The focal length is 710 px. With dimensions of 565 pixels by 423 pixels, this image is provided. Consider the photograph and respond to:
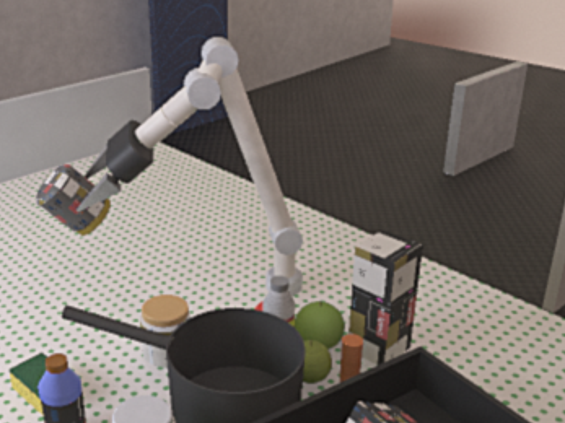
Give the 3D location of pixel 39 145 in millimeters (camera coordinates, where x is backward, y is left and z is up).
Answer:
(-1837, 644, 176)

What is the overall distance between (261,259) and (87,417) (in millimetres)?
541

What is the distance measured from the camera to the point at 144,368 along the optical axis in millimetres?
1151

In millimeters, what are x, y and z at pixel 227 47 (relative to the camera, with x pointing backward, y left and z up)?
(-1123, 88, 259)

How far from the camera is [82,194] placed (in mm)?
1176

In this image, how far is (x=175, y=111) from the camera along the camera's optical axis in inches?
44.55

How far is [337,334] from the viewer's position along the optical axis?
118.0cm

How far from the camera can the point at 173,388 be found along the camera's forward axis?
0.994 meters

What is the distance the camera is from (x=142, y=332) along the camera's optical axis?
1036 millimetres

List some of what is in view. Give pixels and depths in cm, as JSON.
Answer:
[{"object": "cylinder", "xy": [350, 357], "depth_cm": 110.5}]

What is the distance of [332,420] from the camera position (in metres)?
1.035

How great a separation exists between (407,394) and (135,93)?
4.075 ft

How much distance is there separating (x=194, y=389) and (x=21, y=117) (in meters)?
1.101

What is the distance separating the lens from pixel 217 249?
150.9 cm

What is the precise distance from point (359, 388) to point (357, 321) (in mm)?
158
